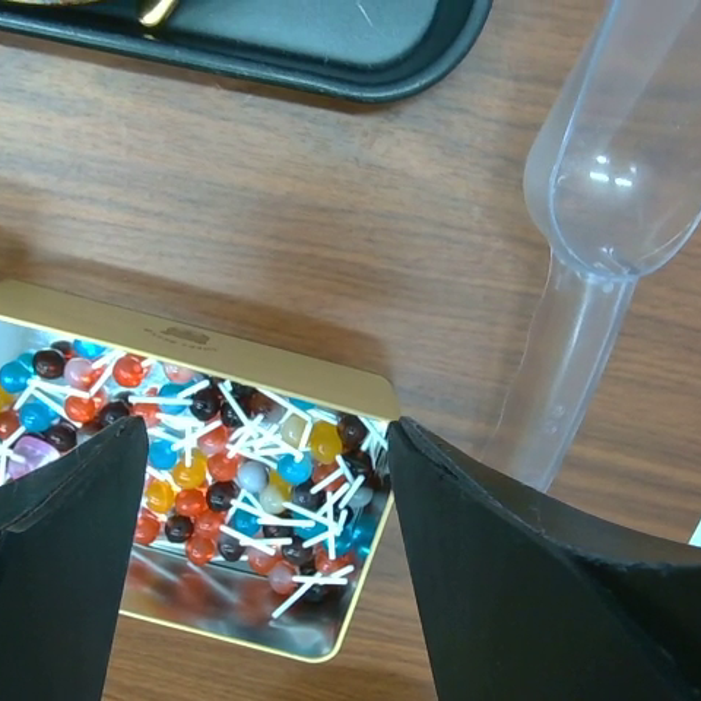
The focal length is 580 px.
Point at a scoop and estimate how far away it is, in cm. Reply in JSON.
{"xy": [624, 168], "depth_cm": 22.2}
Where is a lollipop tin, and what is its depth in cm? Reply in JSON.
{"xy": [263, 510], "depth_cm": 25.9}
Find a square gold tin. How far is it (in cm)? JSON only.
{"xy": [224, 602], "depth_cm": 26.3}
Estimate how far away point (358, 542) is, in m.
0.252
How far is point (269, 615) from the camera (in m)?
0.258
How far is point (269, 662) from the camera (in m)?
0.305
